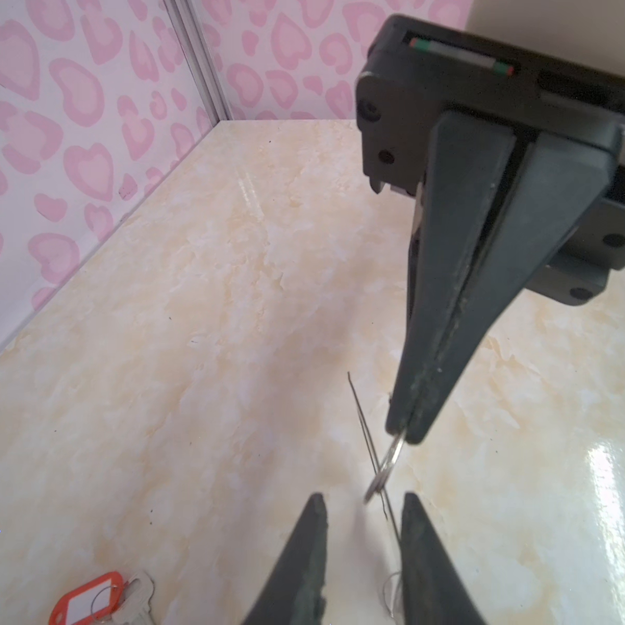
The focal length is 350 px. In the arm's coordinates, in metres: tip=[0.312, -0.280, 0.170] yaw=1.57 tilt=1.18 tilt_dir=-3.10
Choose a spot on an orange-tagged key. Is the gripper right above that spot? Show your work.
Orange-tagged key: at (90, 602)
Going straight down, the gripper lands at: (389, 583)
Error right in the picture ≈ -0.192 m
Error up in the picture ≈ -0.005 m
Picture right, in the arm's axes = (cos(yaw), sin(yaw)) = (cos(1.57), sin(1.57)) = (0.001, 1.000)
Picture up, in the arm's axes = (-sin(yaw), cos(yaw)) = (-1.000, 0.001)
Move = error right × picture right + error up × picture up = -0.192 × (0.001, 1.000) + (-0.005) × (-1.000, 0.001) = (0.005, -0.192) m
New position = tip + move = (0.312, -0.280) + (0.005, -0.192) = (0.317, -0.472) m
Distance to move = √(0.005² + (-0.192)²) = 0.192 m
Lined up (within 0.02 m)? 0.192 ≥ 0.02, so no
